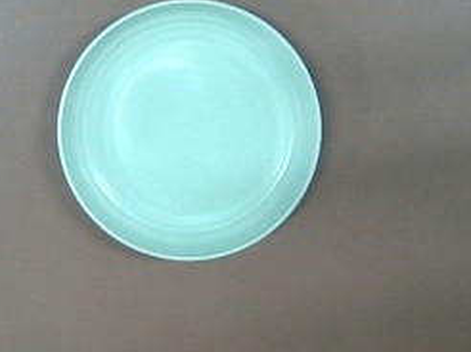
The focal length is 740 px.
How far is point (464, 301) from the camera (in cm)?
56.0
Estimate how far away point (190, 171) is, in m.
0.547
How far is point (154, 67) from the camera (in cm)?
53.7
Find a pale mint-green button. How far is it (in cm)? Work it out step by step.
Position in the image: (188, 113)
Endpoints: (58, 129), (320, 129)
Apparent span = 320 - 58 = 262 px
Actual span ≈ 18.7 cm
Distance = focal length * actual span / apparent span = 740 * 18.7 / 262 = 52.8 cm
